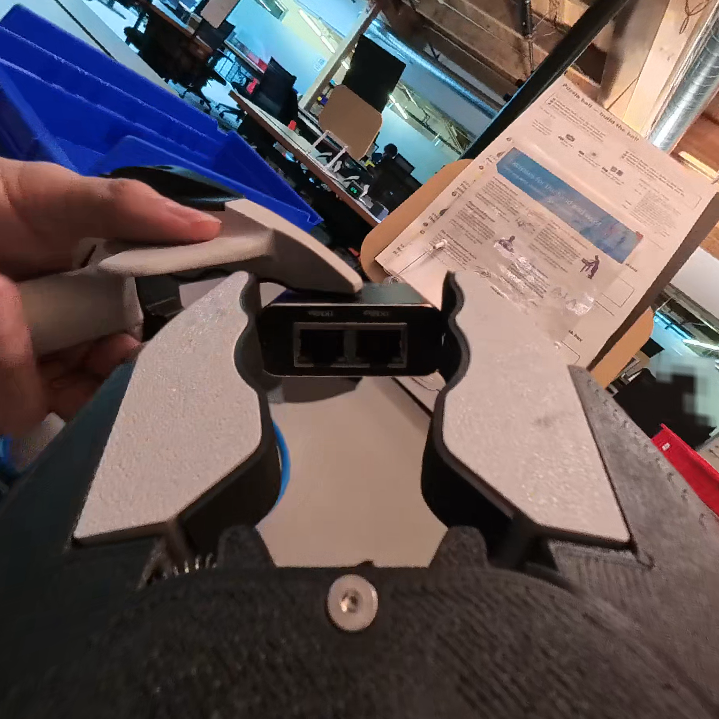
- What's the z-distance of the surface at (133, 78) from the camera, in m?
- I'd estimate 0.435 m.
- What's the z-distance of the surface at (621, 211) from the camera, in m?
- I'd estimate 0.571 m.
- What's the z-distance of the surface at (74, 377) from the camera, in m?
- I'd estimate 0.152 m.
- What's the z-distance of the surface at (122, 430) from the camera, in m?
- I'd estimate 0.077 m.
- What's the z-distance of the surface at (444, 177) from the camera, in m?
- I'd estimate 0.573 m.
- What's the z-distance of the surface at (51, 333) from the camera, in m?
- I'd estimate 0.136 m.
